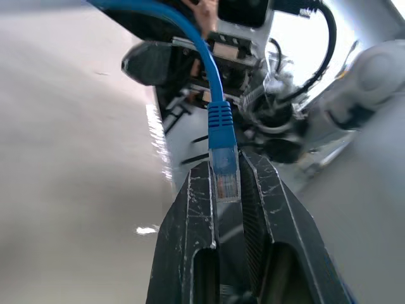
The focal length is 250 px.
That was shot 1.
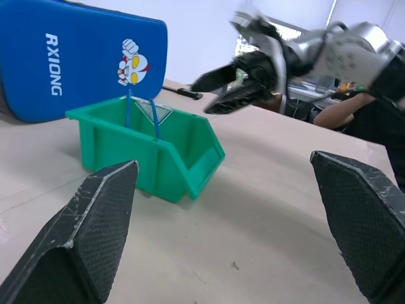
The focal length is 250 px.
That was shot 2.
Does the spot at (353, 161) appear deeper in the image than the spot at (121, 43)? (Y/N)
N.
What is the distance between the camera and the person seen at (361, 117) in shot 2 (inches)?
35.9 inches.
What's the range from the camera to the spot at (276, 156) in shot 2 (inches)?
17.7 inches.
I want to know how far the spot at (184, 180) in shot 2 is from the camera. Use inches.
10.1 inches.
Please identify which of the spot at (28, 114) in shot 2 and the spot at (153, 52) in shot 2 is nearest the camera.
The spot at (28, 114) in shot 2.
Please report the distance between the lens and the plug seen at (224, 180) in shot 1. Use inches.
3.5 inches.
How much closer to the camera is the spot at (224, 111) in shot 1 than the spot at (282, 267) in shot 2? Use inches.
4.7 inches.
